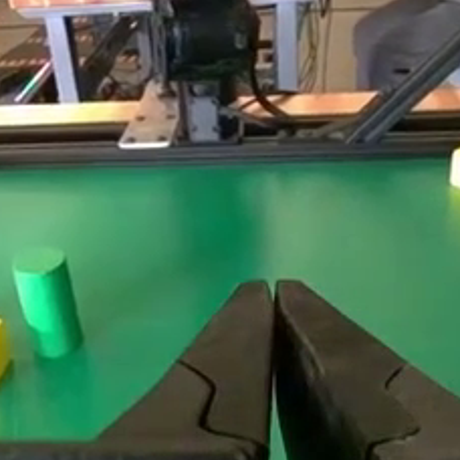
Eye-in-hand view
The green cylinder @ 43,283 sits 360 mm from the camera.
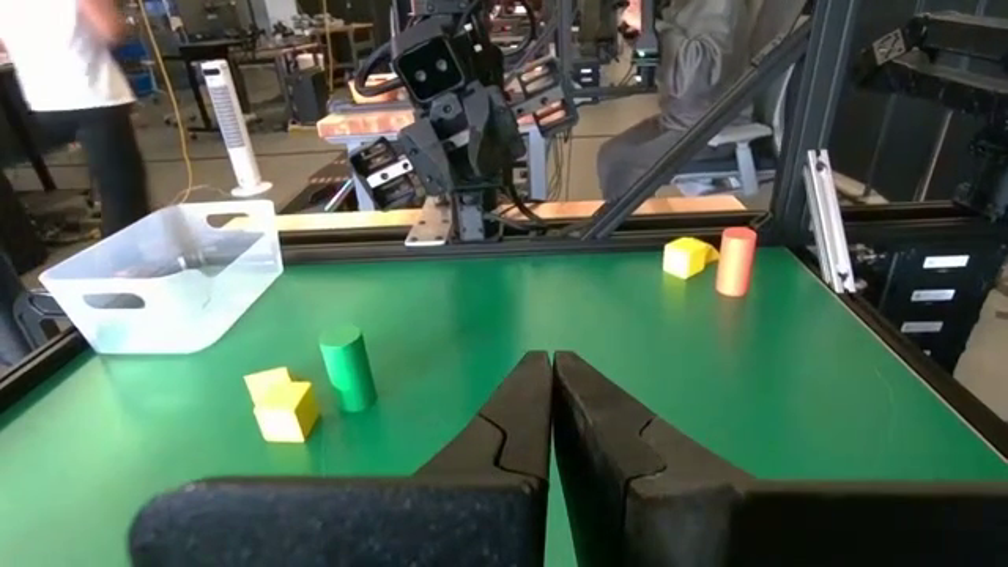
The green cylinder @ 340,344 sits 354 mm from the camera.
